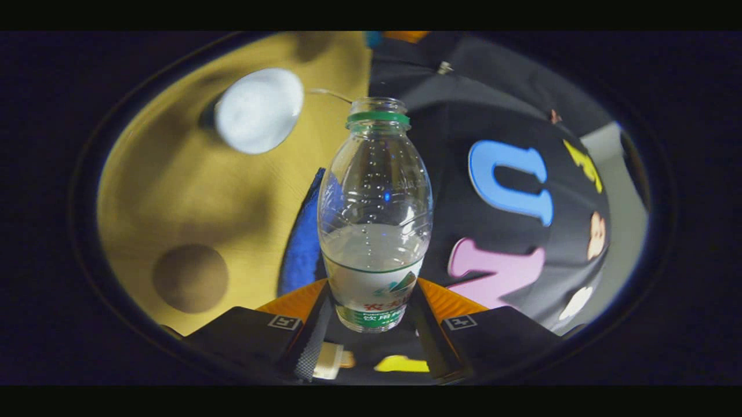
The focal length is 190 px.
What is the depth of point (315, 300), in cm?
11.0
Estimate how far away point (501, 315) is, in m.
0.07
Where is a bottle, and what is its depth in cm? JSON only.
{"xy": [374, 204], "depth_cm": 8.6}
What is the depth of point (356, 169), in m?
0.09
